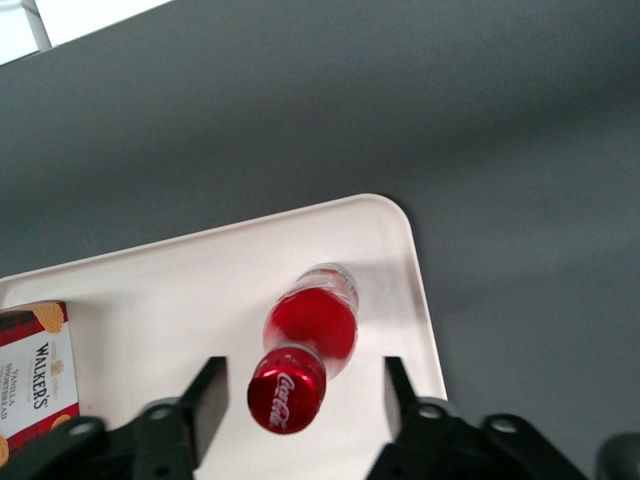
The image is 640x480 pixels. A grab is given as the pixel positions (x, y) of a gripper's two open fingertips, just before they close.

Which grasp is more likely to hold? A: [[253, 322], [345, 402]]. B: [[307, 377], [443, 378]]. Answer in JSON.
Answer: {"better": "A", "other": "finger_hits_object"}

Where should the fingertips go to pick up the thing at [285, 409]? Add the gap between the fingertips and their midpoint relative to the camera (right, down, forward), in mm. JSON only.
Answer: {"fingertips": [[242, 345], [349, 389]], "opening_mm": 51, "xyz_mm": [-13, 56, 169]}

